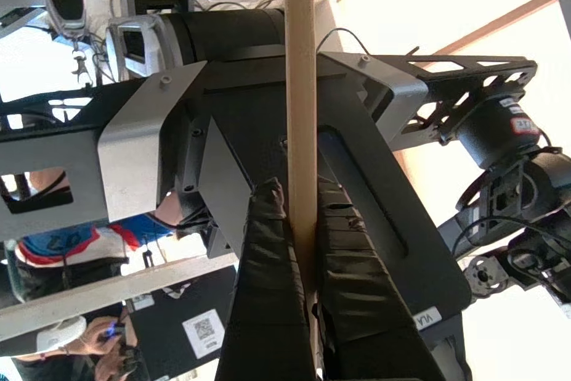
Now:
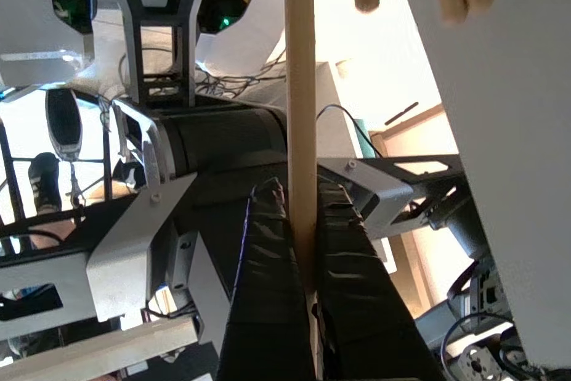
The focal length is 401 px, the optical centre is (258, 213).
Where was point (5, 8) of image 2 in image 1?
out of view
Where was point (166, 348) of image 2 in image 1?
[173, 280]
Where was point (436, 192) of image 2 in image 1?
[449, 96]
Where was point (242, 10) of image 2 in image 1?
out of view
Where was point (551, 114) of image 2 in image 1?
out of view
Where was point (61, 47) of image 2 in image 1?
out of view
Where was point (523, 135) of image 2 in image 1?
out of view
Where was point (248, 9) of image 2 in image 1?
out of view
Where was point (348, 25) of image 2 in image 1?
out of view
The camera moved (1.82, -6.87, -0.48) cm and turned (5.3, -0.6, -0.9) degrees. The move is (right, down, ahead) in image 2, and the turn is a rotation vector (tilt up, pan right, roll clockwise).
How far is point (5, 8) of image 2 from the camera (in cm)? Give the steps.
In image 1: out of view, so can't triangulate
Depth ≈ 61.3 cm
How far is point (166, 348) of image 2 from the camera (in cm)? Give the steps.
In image 1: (173, 280)
Lens distortion: small
With the camera's turn undone = (173, 280) rotated by (-5.3, 0.6, 0.9) degrees = (174, 317)
Shift in y = 317 - 348 = -31 px
Pixels from centre = 317 - 213 = 104 px
Depth = (focal length · move down - pixels from centre · move ahead) / shift = (401 · (-6.87) - 104 · (-0.48)) / (-31) = (-2754.87 - (-49.92)) / (-31) = -2704.95 / (-31) = 87.3 cm
